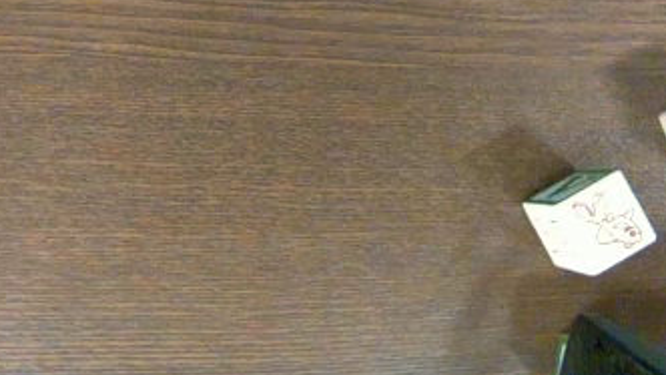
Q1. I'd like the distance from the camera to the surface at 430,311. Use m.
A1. Approximately 0.29 meters.

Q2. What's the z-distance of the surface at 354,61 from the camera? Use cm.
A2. Roughly 28 centimeters.

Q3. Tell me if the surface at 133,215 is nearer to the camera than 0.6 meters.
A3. Yes

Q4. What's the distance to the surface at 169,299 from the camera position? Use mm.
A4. Close to 270 millimeters.

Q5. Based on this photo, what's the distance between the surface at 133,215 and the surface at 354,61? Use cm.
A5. They're about 12 centimeters apart.

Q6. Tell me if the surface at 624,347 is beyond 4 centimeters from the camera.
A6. Yes

